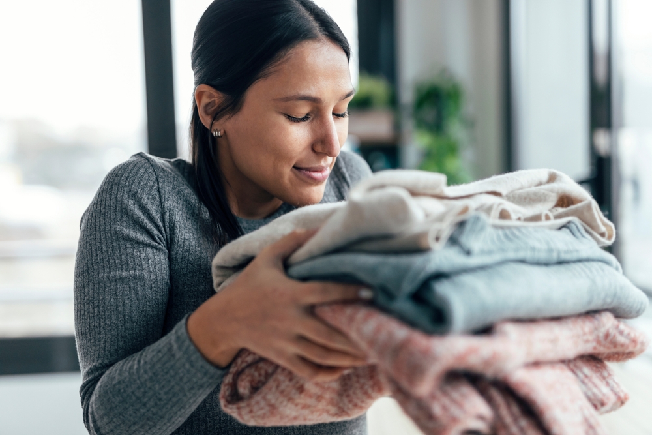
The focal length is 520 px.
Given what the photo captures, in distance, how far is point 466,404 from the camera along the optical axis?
34 centimetres

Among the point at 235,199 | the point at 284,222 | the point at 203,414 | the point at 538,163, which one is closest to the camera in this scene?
the point at 284,222

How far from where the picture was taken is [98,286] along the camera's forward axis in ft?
2.10

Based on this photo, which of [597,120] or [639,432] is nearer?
[639,432]

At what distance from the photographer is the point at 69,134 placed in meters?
2.31

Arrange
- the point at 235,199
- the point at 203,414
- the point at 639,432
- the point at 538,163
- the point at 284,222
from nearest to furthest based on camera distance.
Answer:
the point at 284,222, the point at 203,414, the point at 235,199, the point at 639,432, the point at 538,163

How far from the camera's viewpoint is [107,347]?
625mm

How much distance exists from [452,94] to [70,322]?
2487 mm

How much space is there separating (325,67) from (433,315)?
0.46 metres

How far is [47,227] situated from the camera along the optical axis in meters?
2.32

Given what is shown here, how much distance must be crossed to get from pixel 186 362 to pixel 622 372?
2.02m

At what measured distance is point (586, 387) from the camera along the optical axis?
45cm

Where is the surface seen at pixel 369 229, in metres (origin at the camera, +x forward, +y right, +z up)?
(0.39, 0.03, -0.01)

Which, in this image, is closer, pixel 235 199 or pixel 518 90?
pixel 235 199

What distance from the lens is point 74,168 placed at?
2316mm

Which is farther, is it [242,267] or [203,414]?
[203,414]

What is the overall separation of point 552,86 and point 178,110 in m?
2.01

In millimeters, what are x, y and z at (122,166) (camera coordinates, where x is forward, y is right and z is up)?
(744, -294, 73)

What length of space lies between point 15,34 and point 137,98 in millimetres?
536

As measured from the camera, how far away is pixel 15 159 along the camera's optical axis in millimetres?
2264

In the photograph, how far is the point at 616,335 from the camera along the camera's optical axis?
1.49 feet

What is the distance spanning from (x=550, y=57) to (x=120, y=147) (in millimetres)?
2305

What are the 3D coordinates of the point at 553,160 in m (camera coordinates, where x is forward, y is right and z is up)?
(2.86, 1.26, 0.32)
